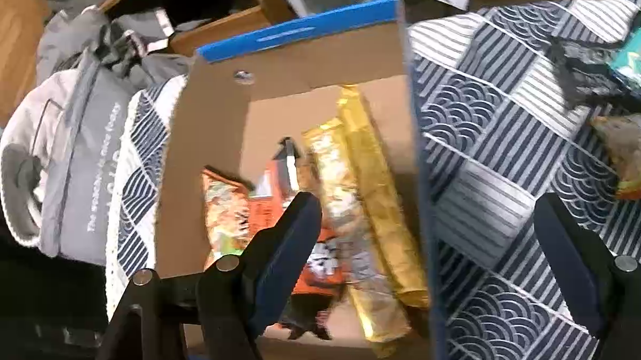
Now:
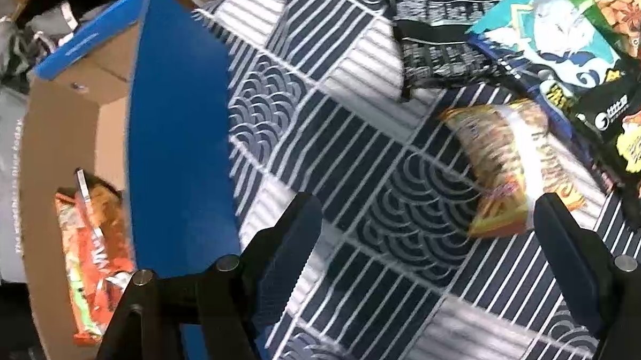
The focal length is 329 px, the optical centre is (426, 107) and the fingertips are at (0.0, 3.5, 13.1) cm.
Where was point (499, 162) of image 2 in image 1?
[632, 150]
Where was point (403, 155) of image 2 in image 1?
[568, 148]
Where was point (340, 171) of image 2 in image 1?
[530, 157]
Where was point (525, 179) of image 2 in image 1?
out of view
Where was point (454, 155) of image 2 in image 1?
[598, 149]
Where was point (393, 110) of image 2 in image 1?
[559, 118]
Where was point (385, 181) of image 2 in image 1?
[559, 164]
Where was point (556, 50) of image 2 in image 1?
out of view
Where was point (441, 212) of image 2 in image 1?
[592, 186]
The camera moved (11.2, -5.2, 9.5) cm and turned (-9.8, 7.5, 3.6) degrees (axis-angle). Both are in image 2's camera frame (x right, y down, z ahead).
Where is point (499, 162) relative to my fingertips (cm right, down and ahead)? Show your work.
In image 1: (632, 150)
Lens distortion: significant, but it mostly cancels in the depth
Corrected for the turn = (632, 150) rotated by (9.8, -7.5, -3.6) degrees = (576, 82)
Parallax in y = 82 - 162 = -80 px
Pixels from centre = 82 - 107 = -25 px
Depth = (focal length · move down - pixels from centre · move ahead) / parallax = (329 · (-5.2) - (-25) · 9.5) / (-80) = (-1710.8 - (-237.5)) / (-80) = -1473.3 / (-80) = 18.4 cm
Right of the camera ≈ 4.2 cm
Down from the camera ≈ 3.2 cm
From the fingertips = (right, down, depth) - fingertips = (4.2, 3.2, 18.4) - (0.0, 3.5, 13.1) = (4.2, -0.3, 5.3) cm
Would closing now pinch that exact spot? no
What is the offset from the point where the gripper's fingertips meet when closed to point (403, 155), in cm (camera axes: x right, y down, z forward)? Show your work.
In image 1: (568, 148)
Lens distortion: too large to triangulate
Depth by eye ≈ 21.3 cm
Right of the camera = (x - centre x) · depth / focal length = (403 - 426) · 21.3 / 329 = -1.5 cm
Down from the camera = (y - centre y) · depth / focal length = (155 - 107) · 21.3 / 329 = 3.1 cm
From the fingertips = (right, down, depth) - fingertips = (-1.5, 3.1, 21.3) - (0.0, 3.5, 13.1) = (-1.5, -0.4, 8.2) cm
Would closing now pinch that exact spot? no
